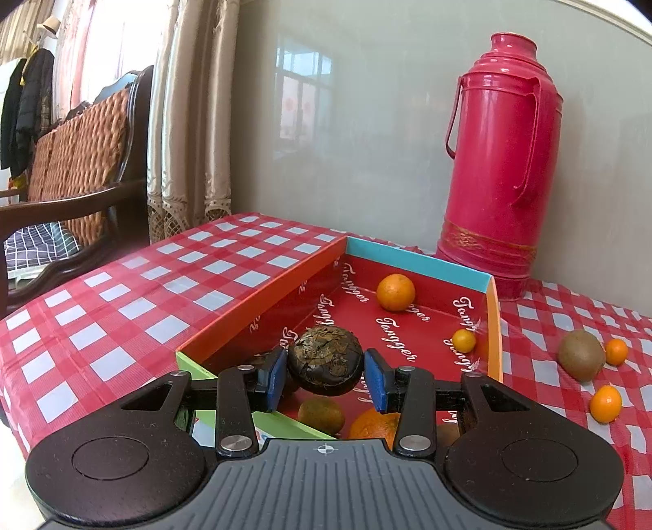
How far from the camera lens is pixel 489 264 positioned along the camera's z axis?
1.161 feet

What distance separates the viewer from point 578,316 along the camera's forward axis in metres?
0.33

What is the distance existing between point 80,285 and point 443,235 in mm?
508

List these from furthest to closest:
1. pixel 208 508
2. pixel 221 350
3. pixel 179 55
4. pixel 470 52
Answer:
pixel 179 55 > pixel 470 52 > pixel 221 350 > pixel 208 508

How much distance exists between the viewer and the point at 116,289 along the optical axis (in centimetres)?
30.6

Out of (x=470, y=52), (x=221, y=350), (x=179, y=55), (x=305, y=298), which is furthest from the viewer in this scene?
(x=179, y=55)

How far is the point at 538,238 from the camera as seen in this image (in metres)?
0.34

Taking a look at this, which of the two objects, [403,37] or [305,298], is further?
[403,37]

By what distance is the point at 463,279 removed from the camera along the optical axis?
0.30 m

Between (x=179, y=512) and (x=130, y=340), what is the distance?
0.817ft

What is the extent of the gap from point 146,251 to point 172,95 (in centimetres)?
35.1

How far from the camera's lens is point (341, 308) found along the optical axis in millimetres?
318

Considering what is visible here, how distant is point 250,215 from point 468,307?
18.26 inches

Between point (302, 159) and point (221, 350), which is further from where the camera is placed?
point (302, 159)

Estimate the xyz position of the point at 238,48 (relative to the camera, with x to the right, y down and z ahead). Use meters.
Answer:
(-0.208, -0.560, 0.547)

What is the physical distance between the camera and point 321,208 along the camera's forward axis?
0.61 metres

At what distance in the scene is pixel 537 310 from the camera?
1.137 feet

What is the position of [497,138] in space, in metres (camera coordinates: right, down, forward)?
(0.205, -0.172, 0.293)

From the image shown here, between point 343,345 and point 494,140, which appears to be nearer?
point 343,345

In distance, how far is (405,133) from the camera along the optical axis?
1.583 feet

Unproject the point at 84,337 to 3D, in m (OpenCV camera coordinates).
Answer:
(-0.233, 0.053, 0.222)

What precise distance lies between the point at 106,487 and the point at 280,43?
0.73 metres

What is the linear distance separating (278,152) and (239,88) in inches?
7.99
